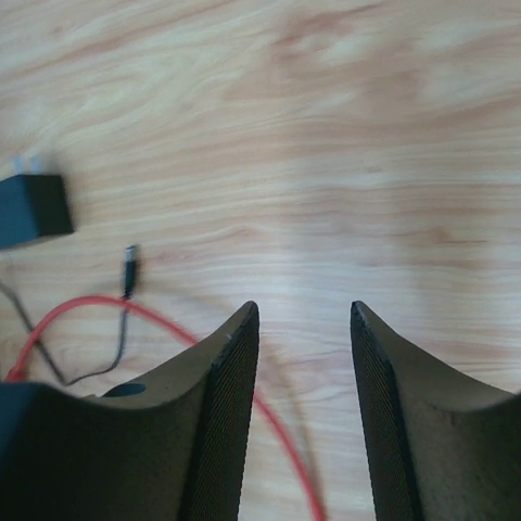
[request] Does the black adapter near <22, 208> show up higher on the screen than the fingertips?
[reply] yes
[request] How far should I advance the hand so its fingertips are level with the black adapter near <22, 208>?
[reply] approx. 0.122 m
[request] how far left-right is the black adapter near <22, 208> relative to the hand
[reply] 0.189 m left
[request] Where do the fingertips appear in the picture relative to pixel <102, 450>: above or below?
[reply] above
